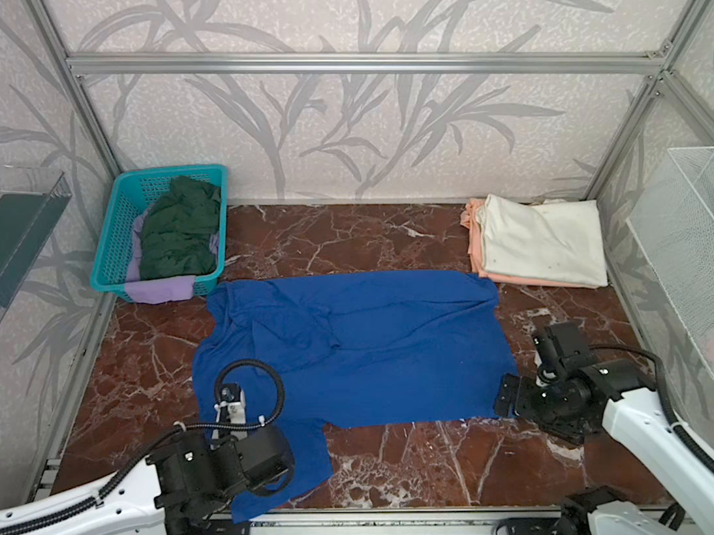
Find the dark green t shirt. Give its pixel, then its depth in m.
(179, 229), 1.087 m
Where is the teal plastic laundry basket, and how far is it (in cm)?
(130, 191), 117.7 cm
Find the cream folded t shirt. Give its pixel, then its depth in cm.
(555, 243), 109.8 cm
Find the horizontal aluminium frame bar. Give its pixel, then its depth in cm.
(613, 63), 96.6 cm
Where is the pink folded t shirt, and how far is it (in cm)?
(474, 211), 116.7 cm
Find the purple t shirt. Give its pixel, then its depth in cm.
(154, 291), 94.5 cm
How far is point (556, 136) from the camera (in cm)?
114.5
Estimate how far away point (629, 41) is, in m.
0.96
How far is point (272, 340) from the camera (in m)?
0.97
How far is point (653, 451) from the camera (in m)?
0.51
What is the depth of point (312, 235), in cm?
118.8
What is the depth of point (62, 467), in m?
0.84
